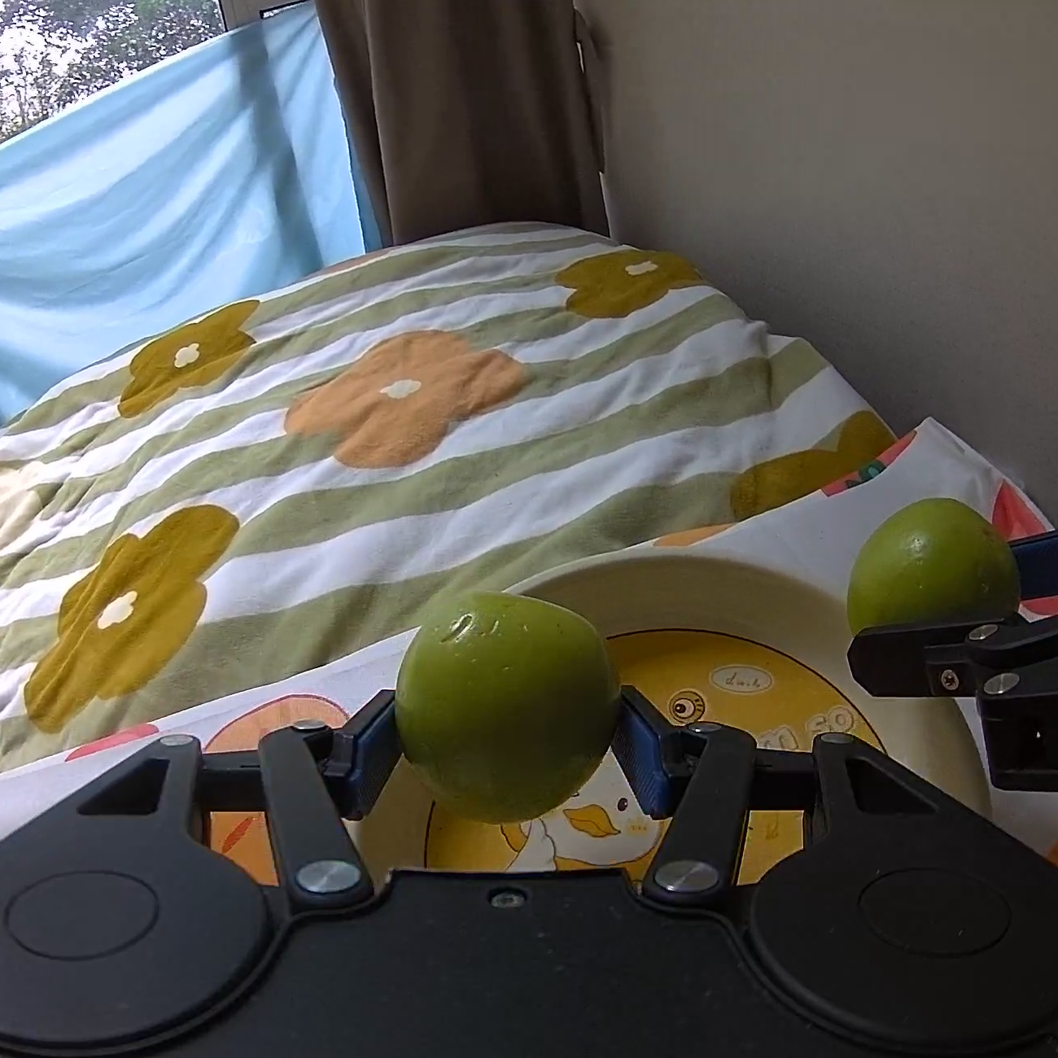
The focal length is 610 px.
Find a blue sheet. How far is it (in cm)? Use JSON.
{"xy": [112, 237], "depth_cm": 98.5}
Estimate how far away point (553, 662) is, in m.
0.124
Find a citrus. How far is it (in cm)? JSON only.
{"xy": [932, 566], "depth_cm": 12.5}
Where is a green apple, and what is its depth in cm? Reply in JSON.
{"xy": [507, 705], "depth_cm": 12.0}
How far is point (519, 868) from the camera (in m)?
0.175
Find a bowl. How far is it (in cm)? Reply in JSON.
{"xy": [690, 595], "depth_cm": 21.7}
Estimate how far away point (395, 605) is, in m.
0.499
